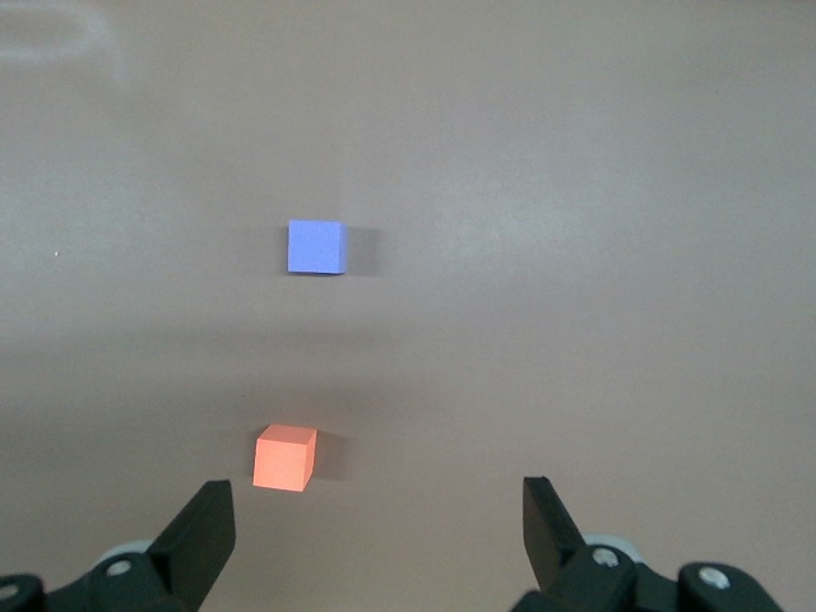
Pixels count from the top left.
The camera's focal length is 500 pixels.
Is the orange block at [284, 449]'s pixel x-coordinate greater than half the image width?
no
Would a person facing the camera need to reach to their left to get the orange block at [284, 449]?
no
